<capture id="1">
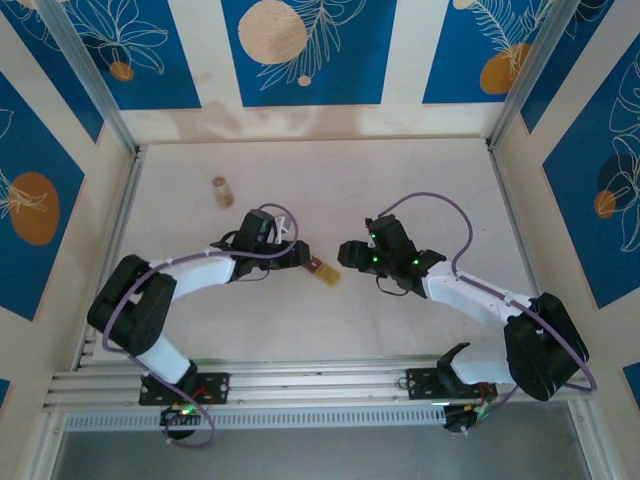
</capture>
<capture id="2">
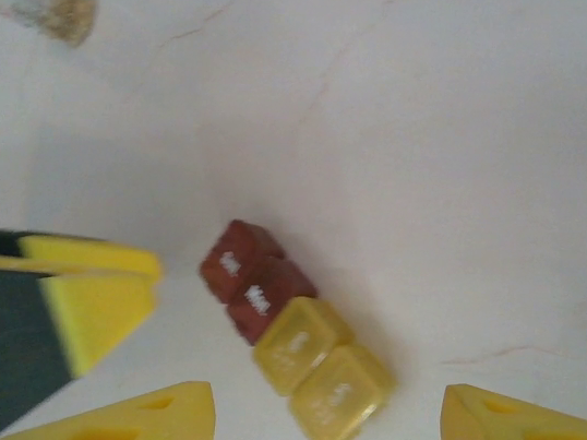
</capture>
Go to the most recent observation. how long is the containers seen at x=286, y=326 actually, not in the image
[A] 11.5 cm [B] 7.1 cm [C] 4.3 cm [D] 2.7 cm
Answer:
C
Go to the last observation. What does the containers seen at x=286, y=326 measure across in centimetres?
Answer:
2.8 cm
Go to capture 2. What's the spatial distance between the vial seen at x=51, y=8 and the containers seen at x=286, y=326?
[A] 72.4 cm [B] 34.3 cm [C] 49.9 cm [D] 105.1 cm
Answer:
B
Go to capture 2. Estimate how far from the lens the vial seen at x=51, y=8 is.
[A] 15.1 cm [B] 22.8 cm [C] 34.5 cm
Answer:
C
